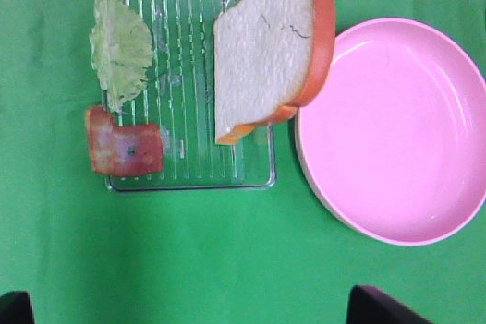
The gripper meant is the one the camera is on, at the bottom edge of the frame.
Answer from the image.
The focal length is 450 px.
Question: Is the bread at <273, 43> left or right of the gripper, and by how much?
a. 6.3 cm to the left
b. 6.3 cm to the right
Answer: b.

Question: distance camera the bread at <273, 43>
a. 12.2 cm
b. 32.1 cm
c. 19.8 cm
Answer: b.

Question: In the end effector frame, what up/down move lines me up with the bread at <273, 43>?
a. 6.2 cm up
b. 6.2 cm down
Answer: a.

